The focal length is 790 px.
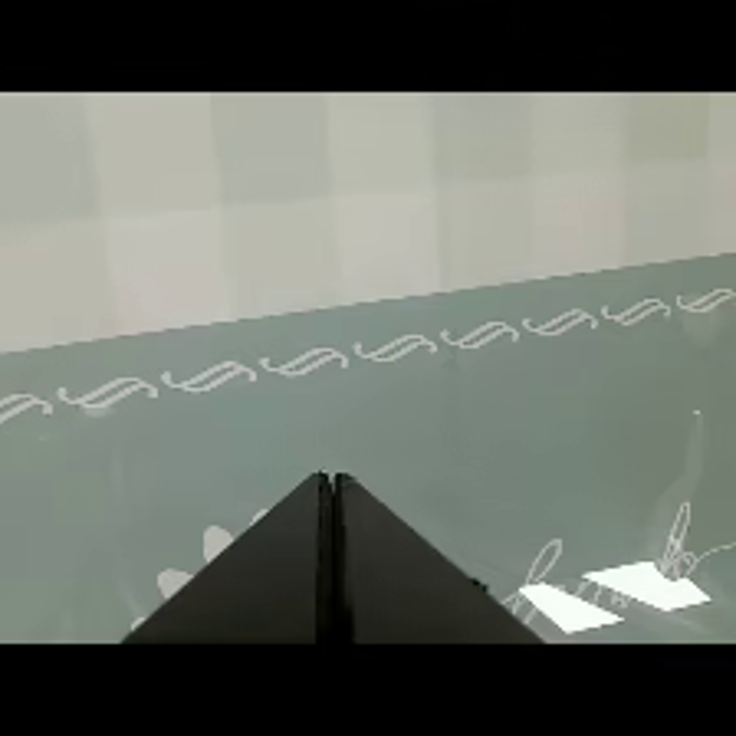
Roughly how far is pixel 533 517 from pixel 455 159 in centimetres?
14.7

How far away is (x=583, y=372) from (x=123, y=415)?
0.180 meters

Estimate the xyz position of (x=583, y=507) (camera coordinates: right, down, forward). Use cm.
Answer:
(10.1, 5.3, 33.1)

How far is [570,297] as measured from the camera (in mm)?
311

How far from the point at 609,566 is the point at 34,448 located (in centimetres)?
23.8

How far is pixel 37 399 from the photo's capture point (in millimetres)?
262

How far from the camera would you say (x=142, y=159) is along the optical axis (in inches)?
10.08

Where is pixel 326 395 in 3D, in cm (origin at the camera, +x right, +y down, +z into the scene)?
(-0.6, 0.6, 29.0)

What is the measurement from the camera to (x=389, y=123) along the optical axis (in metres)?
0.276

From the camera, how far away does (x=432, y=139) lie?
11.08 inches

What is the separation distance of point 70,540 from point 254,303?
0.342 feet

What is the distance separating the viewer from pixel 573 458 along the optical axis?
32.6 cm

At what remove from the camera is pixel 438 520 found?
0.313m

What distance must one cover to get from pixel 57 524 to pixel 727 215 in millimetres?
286

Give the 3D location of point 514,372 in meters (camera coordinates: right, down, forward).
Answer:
(0.067, -0.003, 0.310)

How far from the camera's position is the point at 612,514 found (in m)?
0.336

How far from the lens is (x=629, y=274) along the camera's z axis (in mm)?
316

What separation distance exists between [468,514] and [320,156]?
150 millimetres
